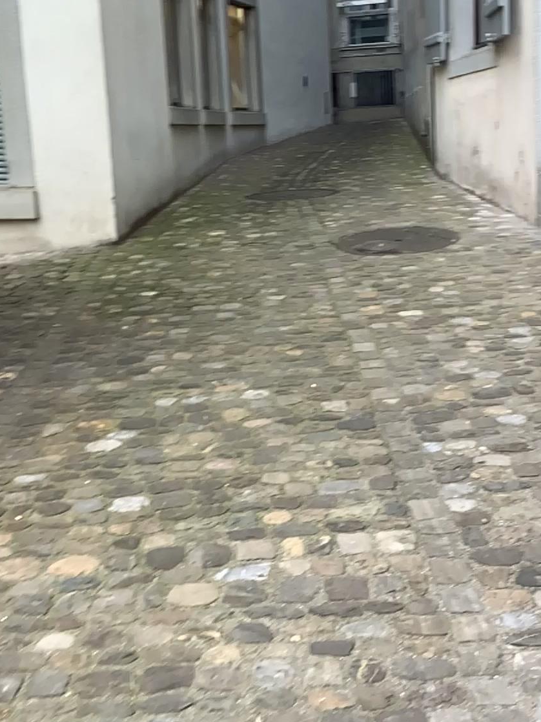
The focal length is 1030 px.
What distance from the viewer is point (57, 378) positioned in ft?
13.2

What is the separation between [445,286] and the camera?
191 inches

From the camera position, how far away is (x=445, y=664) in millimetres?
2193

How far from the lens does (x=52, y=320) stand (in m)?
4.78

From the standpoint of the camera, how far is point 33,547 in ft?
9.01

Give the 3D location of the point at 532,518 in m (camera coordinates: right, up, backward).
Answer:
(0.69, -0.41, -2.71)

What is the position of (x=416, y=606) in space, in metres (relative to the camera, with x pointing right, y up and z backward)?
(0.34, -0.56, -2.40)

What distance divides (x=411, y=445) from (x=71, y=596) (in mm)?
1161

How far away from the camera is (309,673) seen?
219 centimetres

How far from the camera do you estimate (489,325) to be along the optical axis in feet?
13.9

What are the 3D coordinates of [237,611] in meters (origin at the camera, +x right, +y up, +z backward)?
(-0.08, -0.57, -2.41)

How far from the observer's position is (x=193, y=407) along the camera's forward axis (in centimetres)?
362

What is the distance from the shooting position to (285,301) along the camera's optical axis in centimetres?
484
